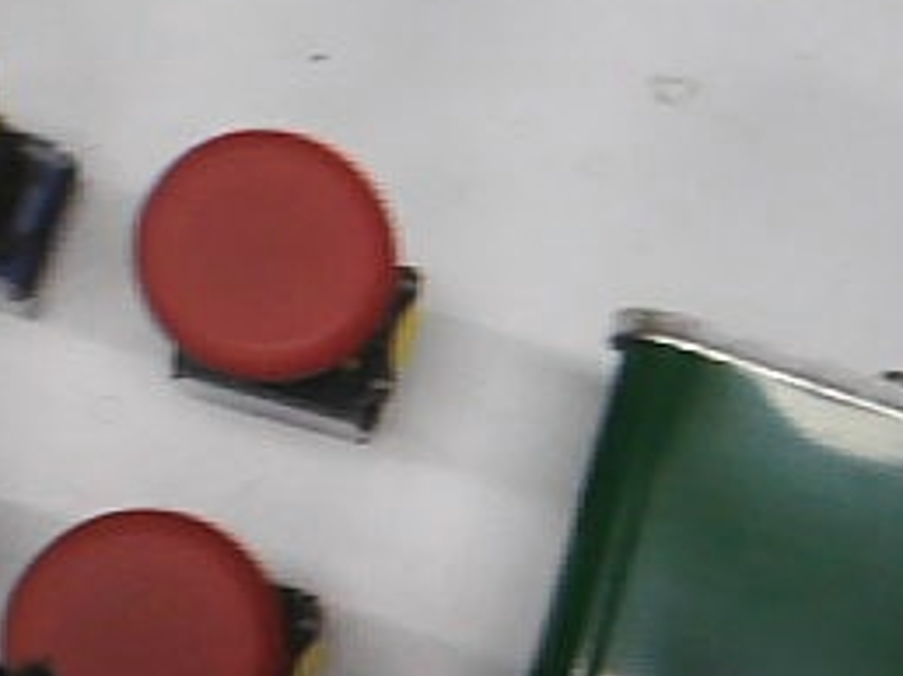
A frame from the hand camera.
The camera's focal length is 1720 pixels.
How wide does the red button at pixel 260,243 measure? 37 millimetres
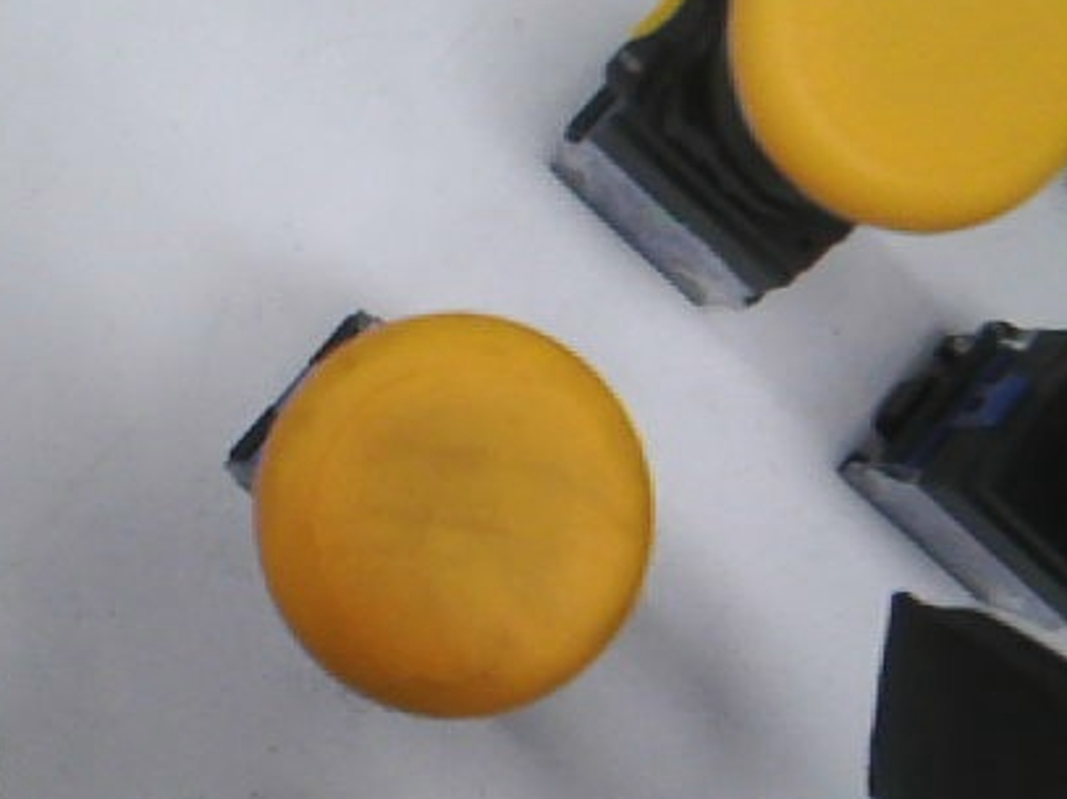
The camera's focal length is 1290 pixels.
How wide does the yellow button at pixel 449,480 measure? 37 millimetres
